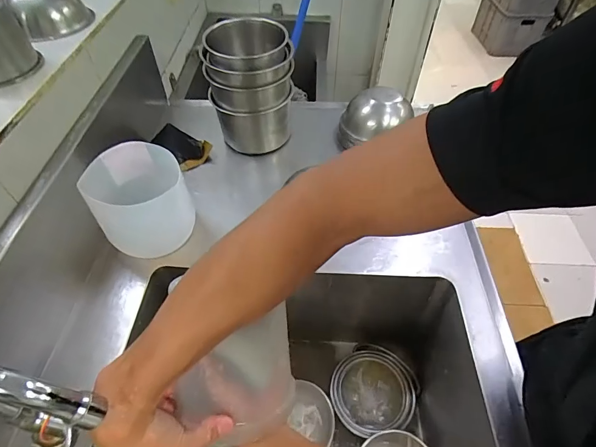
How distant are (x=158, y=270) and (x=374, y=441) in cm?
52.5

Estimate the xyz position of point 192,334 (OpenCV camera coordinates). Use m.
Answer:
(-0.083, 0.087, 0.283)

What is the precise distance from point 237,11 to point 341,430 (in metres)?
1.403

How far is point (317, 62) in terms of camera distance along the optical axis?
142.5 centimetres

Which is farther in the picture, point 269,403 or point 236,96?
point 236,96

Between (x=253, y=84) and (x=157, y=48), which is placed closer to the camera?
(x=253, y=84)

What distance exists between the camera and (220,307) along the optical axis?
0.925ft

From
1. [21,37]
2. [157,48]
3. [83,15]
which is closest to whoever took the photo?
[21,37]

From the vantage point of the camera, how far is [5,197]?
45.9 centimetres

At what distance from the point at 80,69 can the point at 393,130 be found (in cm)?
59.0

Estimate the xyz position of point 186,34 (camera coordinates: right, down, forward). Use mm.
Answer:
(-353, -597, 1135)

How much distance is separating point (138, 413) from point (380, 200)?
244 mm

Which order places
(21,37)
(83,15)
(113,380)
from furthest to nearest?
(83,15), (21,37), (113,380)

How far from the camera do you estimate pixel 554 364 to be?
445 millimetres

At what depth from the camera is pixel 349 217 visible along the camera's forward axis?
25.7cm

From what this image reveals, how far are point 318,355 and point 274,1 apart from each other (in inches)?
49.18

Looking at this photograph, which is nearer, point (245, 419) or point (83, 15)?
point (245, 419)

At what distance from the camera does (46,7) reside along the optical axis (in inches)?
24.53

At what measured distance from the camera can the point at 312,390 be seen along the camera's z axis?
76.1cm

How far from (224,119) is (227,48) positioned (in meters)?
0.146

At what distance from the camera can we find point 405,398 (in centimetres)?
74.0

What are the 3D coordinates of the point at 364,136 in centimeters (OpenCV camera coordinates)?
(14.4, -18.8, 77.6)

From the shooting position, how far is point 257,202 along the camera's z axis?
79.3 cm
